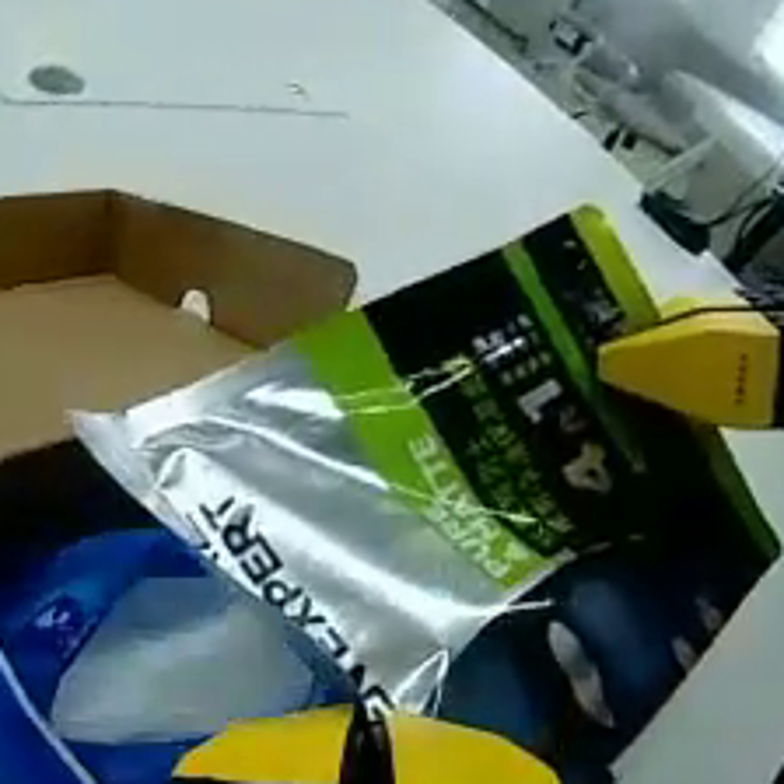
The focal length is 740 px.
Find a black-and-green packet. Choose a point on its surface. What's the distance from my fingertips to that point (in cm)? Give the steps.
Where the fingertips would meet: at (359, 653), depth ≈ 12.4 cm
Black-and-green packet: at (428, 453), depth ≈ 16.3 cm
Forward = object depth - fingertip depth = 16.3 - 12.4 = 3.9 cm
Right of the fingertips ≈ 1.5 cm
Down from the fingertips ≈ -3.2 cm
Total distance = sqrt(forward^2 + right^2 + down^2) = sqrt(3.9^2 + 1.5^2 + (-3.2)^2) = 5.3 cm
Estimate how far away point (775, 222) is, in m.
0.977
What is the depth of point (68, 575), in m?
0.182
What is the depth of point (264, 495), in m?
0.139
